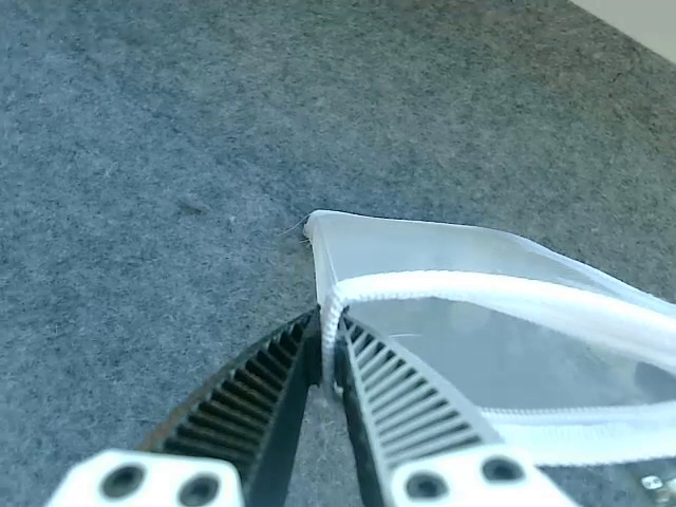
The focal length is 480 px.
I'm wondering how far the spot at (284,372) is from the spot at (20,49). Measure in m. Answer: Roughly 0.351 metres
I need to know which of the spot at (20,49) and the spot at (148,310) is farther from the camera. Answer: The spot at (20,49)
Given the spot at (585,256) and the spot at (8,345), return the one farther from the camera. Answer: The spot at (585,256)
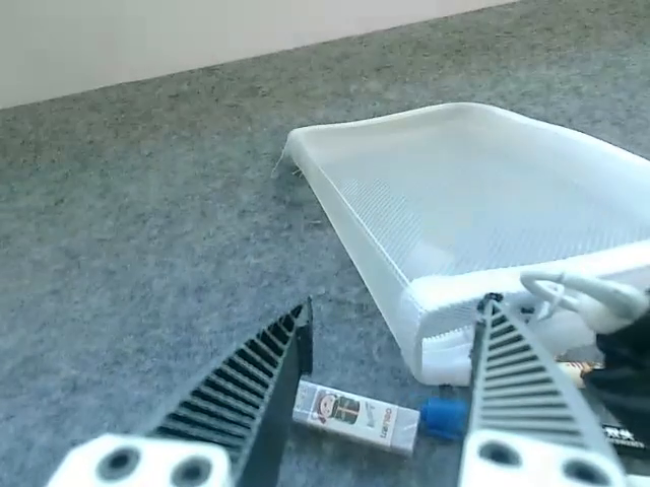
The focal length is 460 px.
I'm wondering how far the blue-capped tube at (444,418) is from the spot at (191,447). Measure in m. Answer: Roughly 0.138 metres
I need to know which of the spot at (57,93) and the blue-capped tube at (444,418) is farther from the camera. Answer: The spot at (57,93)
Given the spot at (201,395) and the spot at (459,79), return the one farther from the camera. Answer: The spot at (459,79)
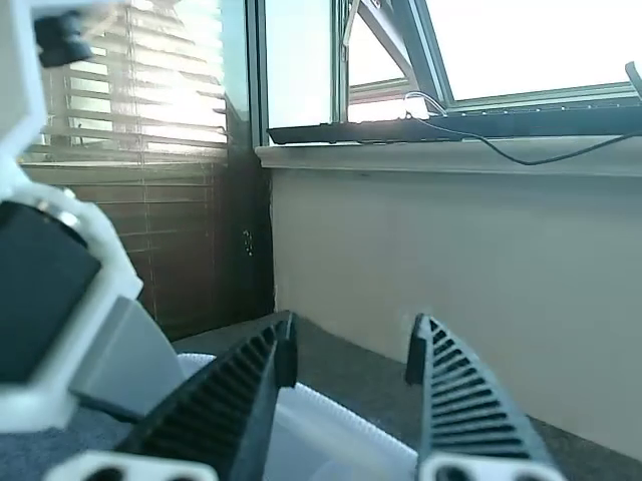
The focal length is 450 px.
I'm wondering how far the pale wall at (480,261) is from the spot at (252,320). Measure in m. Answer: Roughly 0.417 metres
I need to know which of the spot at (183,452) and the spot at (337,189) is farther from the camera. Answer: The spot at (337,189)
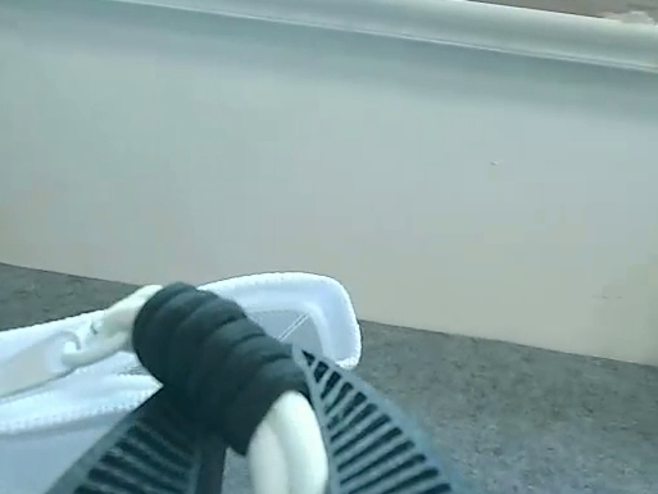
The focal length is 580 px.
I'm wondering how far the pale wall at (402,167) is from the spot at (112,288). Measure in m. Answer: Roughly 0.282 metres
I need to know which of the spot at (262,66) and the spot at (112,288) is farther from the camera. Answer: The spot at (112,288)
